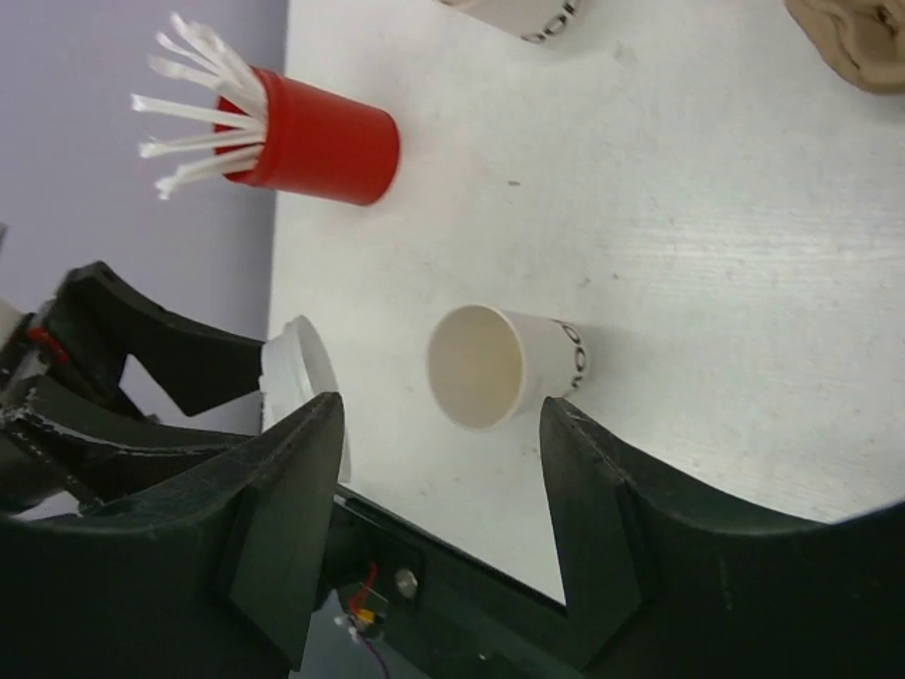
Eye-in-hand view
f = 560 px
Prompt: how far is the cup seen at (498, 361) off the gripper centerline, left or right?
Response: 1.5 inches right

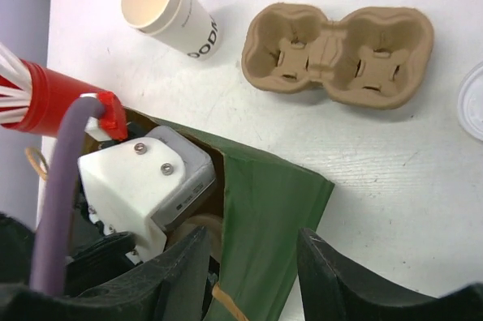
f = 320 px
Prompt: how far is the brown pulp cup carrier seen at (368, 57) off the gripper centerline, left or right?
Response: 5.3 inches right

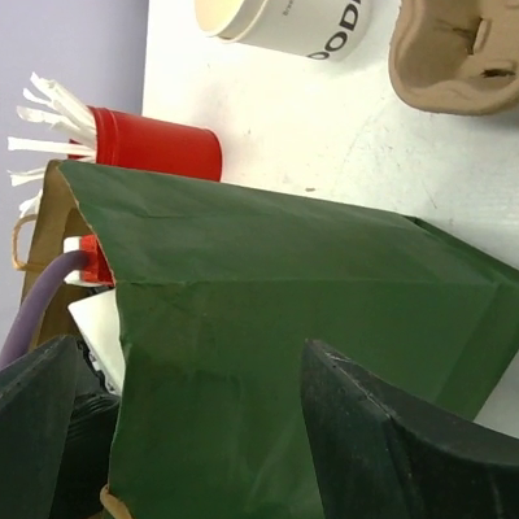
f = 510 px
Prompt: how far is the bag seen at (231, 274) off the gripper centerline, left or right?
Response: 0.6 inches right

